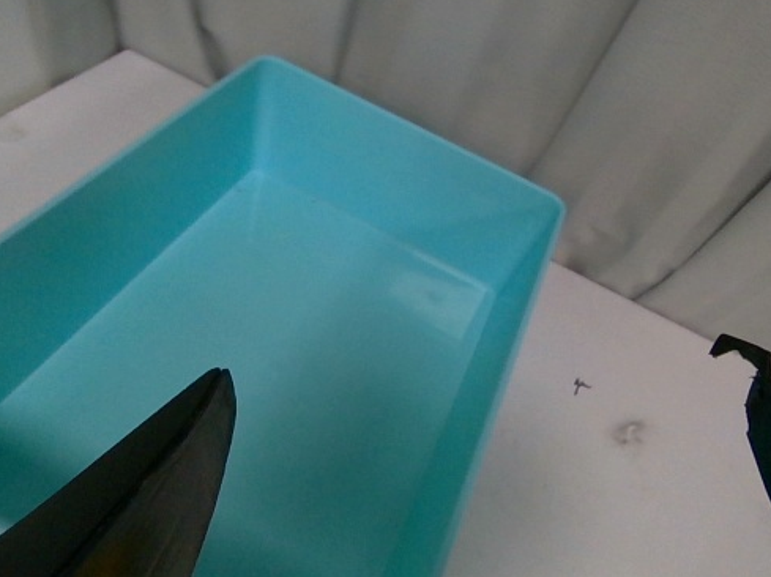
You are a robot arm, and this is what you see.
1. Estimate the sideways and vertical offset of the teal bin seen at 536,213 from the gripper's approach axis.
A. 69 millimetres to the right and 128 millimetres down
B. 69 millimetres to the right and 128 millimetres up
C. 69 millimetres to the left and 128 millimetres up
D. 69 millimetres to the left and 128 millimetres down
A. 69 millimetres to the right and 128 millimetres down
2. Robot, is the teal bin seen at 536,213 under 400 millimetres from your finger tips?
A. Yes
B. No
A. Yes
